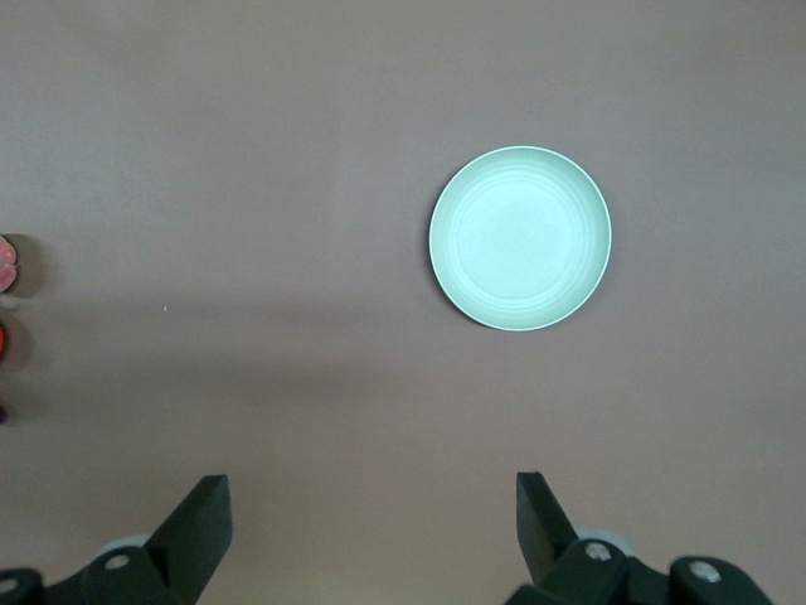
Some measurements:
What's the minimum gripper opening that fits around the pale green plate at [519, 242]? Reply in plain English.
The span of the pale green plate at [519, 242] from edge to edge is 22.1cm.
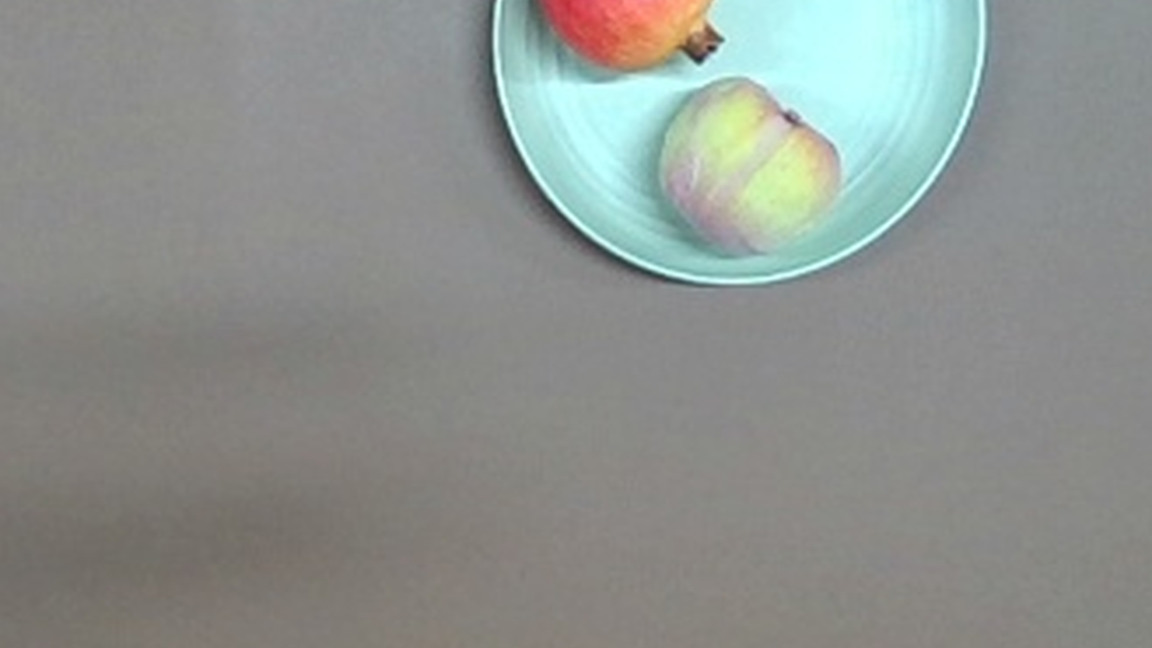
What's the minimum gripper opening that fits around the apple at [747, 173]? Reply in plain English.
The span of the apple at [747, 173] from edge to edge is 7.6cm.
